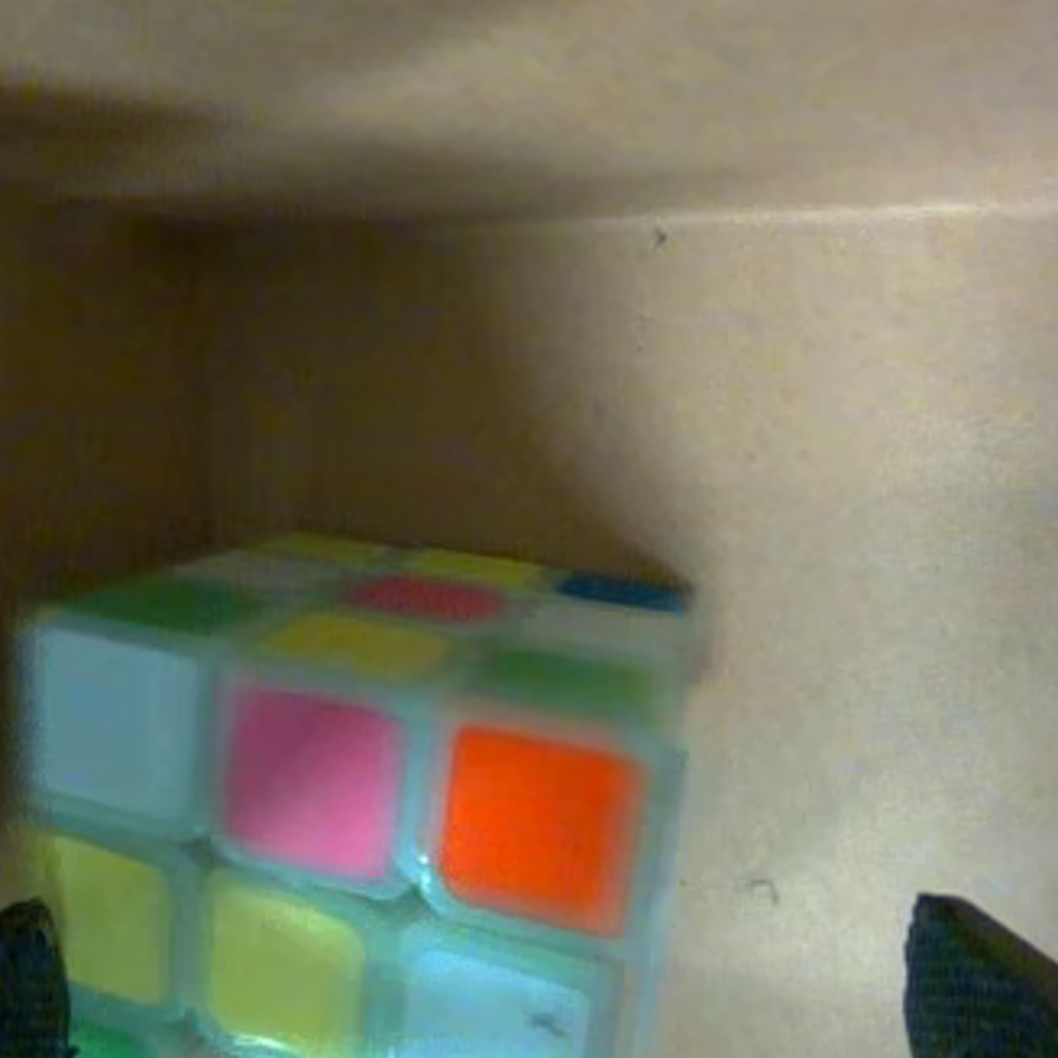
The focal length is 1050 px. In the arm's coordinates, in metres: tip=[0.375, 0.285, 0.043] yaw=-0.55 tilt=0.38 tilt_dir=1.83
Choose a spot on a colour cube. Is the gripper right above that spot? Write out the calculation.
Colour cube: pixel (357, 758)
Going straight down, the gripper lands at: (459, 958)
Gap right in the picture ≈ -0.010 m
Gap up in the picture ≈ 0.018 m
Picture right, in the arm's axes = (cos(yaw), sin(yaw)) = (cos(-0.55), sin(-0.55)) = (0.853, -0.523)
Picture up, in the arm's axes = (-sin(yaw), cos(yaw)) = (0.523, 0.853)
Move = gap right × picture right + gap up × picture up = -0.010 × (0.853, -0.523) + 0.018 × (0.523, 0.853) = (0.001, 0.021) m
Goal = tip + move = (0.375, 0.285) + (0.001, 0.021) = (0.376, 0.306) m
Length of the move = √(0.001² + 0.021²) = 0.021 m
Lined up (within 0.02 m)? 0.021 ≥ 0.02, so no
